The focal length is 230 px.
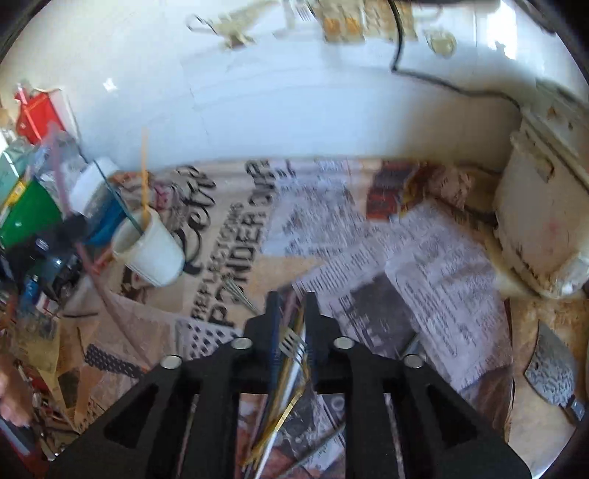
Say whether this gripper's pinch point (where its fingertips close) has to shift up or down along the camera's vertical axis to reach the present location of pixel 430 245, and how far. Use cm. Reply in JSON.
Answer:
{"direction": "up", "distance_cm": 3.3}

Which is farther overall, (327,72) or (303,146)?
(303,146)

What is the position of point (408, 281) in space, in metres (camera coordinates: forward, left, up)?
(0.258, -0.153, -0.048)

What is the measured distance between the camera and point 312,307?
105mm

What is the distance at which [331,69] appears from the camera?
0.788 ft

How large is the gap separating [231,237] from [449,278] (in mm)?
327

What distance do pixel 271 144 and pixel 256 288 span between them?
0.237 meters

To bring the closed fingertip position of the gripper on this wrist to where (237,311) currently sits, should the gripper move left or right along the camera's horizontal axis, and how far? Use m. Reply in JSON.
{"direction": "left", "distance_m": 0.066}

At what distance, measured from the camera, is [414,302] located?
0.240m

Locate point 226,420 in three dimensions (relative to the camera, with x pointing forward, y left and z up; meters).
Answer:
(0.047, 0.017, -0.049)

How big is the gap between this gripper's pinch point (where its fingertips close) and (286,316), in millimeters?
141

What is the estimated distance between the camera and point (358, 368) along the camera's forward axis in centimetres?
6.5

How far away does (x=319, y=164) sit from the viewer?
34.3 cm

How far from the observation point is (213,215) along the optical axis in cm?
39.1

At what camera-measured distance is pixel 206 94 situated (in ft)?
0.954

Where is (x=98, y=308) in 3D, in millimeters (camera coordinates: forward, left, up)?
(310, 365, -125)

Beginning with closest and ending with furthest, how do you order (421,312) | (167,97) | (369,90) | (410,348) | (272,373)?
(272,373), (410,348), (421,312), (369,90), (167,97)

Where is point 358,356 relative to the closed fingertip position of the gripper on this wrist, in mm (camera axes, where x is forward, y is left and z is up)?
(-58, -24, -4)

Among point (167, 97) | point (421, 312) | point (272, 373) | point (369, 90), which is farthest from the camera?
point (167, 97)

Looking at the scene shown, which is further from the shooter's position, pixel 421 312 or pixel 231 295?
pixel 231 295

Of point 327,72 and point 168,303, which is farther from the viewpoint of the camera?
point 168,303

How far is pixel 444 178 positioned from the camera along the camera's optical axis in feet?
0.983

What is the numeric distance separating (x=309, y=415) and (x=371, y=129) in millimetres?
392

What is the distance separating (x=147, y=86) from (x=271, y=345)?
1.438 ft

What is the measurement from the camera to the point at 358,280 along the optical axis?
0.272 m

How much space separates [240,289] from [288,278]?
65 mm

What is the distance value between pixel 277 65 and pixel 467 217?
0.382m
